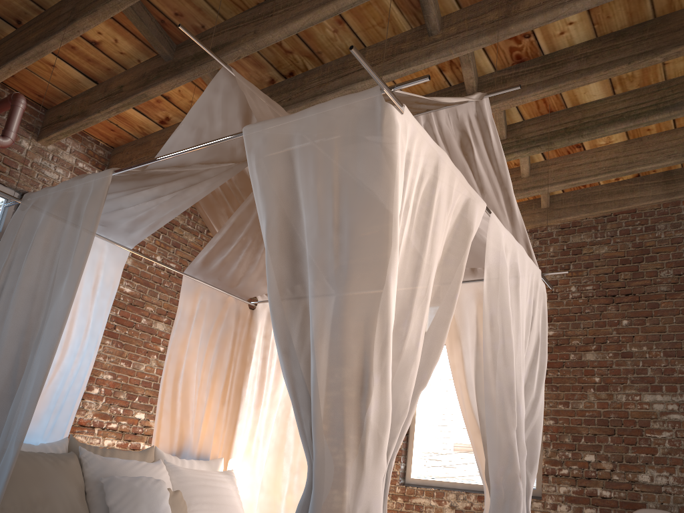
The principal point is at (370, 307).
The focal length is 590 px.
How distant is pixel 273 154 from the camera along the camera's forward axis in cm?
213

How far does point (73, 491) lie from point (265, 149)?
1.98 metres

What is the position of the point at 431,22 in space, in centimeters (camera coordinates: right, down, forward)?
(34, -163, 337)

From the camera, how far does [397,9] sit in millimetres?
3440

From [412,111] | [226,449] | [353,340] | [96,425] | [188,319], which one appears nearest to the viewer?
[353,340]

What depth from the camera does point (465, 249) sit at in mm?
2329

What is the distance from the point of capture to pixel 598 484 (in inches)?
176

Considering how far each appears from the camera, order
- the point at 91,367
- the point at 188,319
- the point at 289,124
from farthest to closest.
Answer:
the point at 188,319, the point at 91,367, the point at 289,124

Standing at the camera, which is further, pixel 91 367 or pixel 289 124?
pixel 91 367

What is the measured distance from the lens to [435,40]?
345 centimetres

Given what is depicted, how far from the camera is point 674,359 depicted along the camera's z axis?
14.6ft

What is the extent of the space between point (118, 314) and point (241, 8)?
8.95ft

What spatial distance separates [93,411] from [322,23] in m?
3.41

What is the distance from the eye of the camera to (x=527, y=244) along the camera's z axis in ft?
10.7

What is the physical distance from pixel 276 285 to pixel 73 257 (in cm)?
116

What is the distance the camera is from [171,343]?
389cm

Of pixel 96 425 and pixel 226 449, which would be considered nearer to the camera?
pixel 226 449

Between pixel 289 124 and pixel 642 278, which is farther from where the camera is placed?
pixel 642 278

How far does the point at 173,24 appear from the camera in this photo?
12.0ft

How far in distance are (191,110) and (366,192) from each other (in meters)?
1.36

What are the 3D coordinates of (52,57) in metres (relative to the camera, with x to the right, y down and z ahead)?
(-2.17, -1.70, 4.00)

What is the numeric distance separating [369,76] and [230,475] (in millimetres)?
2740

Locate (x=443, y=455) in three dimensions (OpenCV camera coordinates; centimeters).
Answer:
(66, 133, 530)
